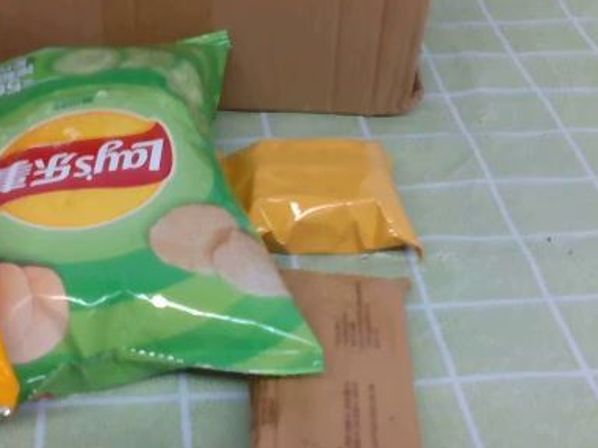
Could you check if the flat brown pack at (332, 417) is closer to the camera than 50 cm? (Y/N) Y
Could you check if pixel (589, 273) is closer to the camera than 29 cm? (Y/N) N
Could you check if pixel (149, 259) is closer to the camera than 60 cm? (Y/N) Y
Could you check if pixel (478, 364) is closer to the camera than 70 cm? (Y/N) Y
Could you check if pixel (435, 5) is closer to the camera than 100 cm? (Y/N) Y
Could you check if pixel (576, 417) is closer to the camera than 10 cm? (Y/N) N
